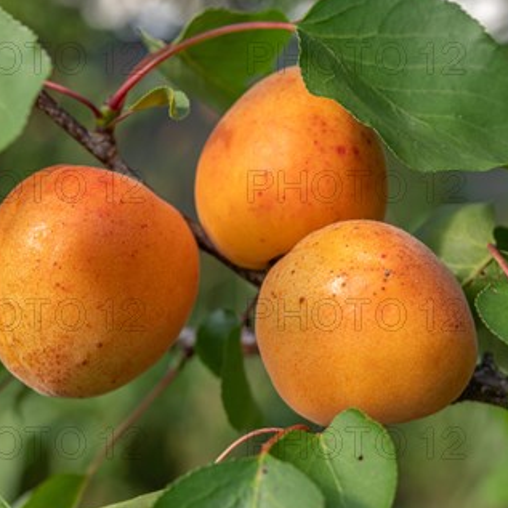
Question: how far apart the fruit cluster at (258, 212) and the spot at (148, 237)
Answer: approximately 0.026m

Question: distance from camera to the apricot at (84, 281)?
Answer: approximately 0.320m

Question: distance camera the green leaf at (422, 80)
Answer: approximately 0.347m

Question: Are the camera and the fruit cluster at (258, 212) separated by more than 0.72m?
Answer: no

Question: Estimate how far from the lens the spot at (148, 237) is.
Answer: approximately 0.329m

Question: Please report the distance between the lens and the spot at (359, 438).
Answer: approximately 0.299m

